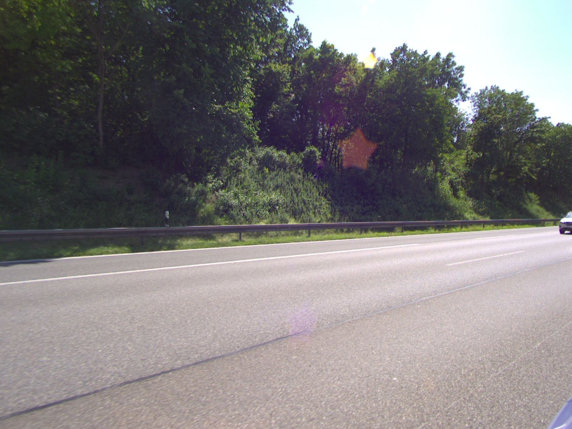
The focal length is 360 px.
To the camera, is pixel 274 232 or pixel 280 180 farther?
pixel 280 180

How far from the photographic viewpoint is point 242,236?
611 inches

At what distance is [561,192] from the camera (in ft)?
224

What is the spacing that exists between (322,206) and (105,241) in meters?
13.6

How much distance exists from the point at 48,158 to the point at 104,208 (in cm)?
490

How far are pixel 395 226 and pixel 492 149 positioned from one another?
87.0 feet

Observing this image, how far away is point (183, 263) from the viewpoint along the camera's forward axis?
9.77m

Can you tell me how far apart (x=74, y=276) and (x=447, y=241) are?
1539 centimetres

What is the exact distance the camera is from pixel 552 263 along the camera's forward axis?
9978 mm

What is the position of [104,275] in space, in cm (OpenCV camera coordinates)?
(-398, 130, 809)

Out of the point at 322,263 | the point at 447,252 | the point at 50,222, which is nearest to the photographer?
the point at 322,263

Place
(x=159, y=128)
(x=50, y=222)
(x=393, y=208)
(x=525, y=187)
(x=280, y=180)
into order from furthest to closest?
(x=525, y=187) > (x=393, y=208) > (x=280, y=180) > (x=159, y=128) > (x=50, y=222)

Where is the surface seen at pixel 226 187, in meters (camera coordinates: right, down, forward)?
(-3.54, -1.56, 21.73)

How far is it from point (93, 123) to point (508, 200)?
4817 cm

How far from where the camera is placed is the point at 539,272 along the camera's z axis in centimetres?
848

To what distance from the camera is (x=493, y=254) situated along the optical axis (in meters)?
11.8

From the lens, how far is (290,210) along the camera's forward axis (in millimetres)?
22570

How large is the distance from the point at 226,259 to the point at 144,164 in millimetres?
12909

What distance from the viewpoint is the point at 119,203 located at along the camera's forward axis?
16.8m

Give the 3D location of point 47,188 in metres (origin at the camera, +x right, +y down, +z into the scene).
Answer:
(-10.24, -1.10, 15.89)

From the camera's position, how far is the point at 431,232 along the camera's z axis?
23.5m

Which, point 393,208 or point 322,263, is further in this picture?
point 393,208

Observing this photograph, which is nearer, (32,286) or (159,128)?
(32,286)
